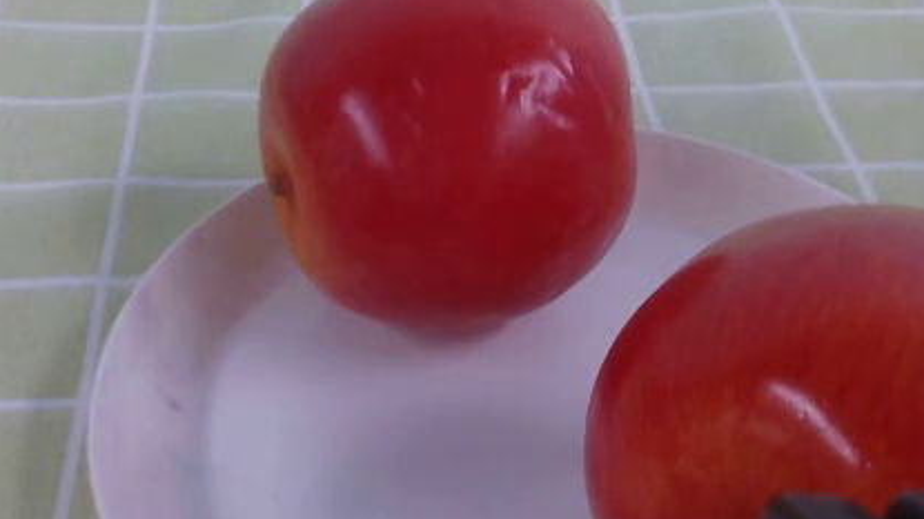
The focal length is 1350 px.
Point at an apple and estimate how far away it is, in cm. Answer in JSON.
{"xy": [450, 134], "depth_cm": 24.5}
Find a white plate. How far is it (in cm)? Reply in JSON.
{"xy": [341, 502], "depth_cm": 27.1}
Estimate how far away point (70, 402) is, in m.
0.297
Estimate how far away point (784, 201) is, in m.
0.318
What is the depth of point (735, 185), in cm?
32.4
